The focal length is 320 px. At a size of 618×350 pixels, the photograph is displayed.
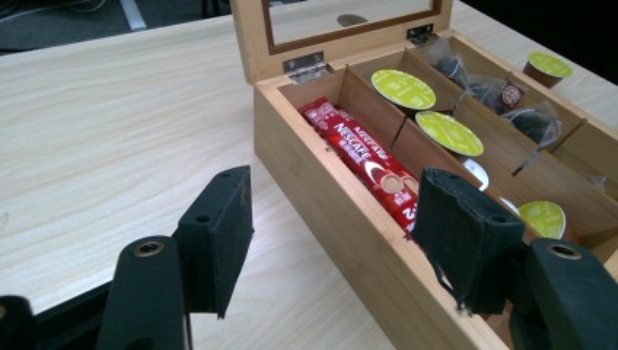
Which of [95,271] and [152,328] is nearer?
[152,328]

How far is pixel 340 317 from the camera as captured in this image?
207 millimetres

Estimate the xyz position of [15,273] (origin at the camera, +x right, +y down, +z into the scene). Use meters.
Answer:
(-0.187, 0.062, 0.200)

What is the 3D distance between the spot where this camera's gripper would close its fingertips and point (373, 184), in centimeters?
10.0

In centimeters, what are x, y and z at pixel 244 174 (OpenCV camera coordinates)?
(-2.0, 0.0, 9.6)

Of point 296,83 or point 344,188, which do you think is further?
point 296,83

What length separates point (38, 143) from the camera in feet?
0.865

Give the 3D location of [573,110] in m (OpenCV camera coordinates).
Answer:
(0.217, -0.053, 0.258)

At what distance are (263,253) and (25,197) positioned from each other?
181 mm

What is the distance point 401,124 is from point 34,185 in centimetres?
28.1

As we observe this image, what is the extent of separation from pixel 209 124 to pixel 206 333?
0.184m

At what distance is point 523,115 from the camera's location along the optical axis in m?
0.257

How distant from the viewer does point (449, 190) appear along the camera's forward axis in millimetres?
87

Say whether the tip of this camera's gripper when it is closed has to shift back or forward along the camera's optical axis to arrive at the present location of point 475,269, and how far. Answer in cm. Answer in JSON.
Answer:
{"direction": "back", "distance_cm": 4.0}

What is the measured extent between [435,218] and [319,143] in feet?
0.377

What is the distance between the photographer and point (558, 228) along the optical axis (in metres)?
0.200

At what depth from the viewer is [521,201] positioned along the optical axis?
0.802 feet

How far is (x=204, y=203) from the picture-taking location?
0.260 ft

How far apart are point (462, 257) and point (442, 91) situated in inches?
8.84

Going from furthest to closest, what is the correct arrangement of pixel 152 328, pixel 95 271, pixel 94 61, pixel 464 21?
1. pixel 464 21
2. pixel 94 61
3. pixel 95 271
4. pixel 152 328

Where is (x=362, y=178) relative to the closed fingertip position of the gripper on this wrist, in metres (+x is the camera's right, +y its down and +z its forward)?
(0.026, -0.005, 0.101)

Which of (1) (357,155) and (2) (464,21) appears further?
(2) (464,21)

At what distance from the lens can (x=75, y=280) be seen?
0.660 ft

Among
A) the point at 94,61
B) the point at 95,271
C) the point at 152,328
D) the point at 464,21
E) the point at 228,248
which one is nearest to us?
the point at 152,328

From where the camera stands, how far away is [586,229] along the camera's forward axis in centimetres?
21.4

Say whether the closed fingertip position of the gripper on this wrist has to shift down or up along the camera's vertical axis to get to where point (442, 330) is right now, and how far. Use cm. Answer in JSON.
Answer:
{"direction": "down", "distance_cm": 6.7}
